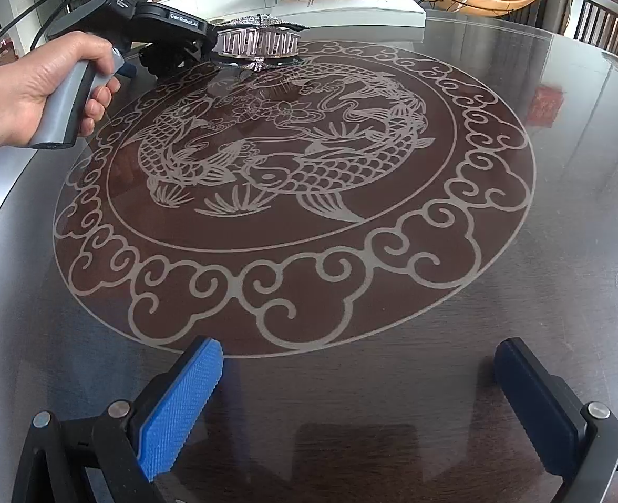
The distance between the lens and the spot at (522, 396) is 0.08 metres.
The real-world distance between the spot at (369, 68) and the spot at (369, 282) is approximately 0.21 metres.
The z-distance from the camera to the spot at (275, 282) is 0.13 metres.
